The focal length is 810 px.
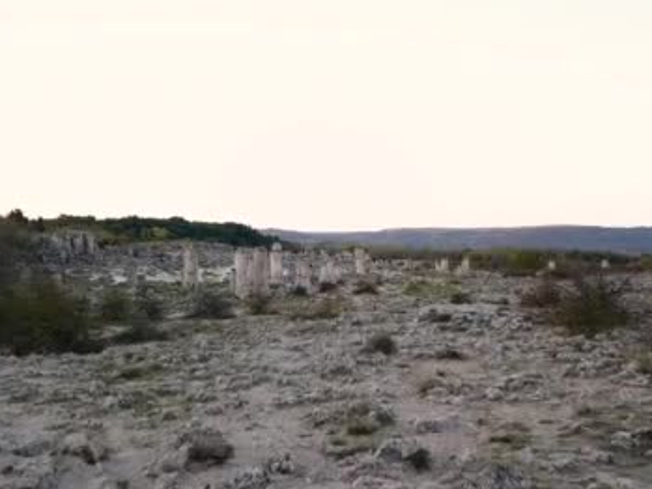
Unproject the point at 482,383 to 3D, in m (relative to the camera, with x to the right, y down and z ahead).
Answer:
(2.63, 2.33, 13.65)

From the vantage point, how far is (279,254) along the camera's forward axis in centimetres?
3672

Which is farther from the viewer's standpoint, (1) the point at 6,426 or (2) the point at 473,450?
(1) the point at 6,426

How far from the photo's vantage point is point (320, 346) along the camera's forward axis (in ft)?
60.3

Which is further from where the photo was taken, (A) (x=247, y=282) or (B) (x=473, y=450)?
(A) (x=247, y=282)

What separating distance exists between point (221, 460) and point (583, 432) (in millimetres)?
4518

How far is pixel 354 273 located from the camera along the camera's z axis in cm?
4660

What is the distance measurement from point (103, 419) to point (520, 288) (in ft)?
83.0

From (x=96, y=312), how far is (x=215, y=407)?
1425 cm

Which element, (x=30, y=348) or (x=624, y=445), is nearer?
(x=624, y=445)

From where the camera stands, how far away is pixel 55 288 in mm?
20337

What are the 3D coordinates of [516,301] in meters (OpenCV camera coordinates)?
(6.57, 1.97, 28.12)

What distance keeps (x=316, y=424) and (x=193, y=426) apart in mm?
1653

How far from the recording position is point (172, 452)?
9.29 meters

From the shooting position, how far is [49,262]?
159ft

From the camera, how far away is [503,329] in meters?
20.3

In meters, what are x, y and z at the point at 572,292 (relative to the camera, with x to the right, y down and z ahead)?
(7.08, 1.37, 23.42)

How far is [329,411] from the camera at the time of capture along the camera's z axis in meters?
11.5

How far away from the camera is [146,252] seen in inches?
2569

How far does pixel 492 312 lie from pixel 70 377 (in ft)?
43.4

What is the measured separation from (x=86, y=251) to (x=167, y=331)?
37236mm

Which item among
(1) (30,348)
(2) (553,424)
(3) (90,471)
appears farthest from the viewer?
(1) (30,348)

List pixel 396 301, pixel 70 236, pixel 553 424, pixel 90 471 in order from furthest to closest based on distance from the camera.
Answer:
pixel 70 236, pixel 396 301, pixel 553 424, pixel 90 471
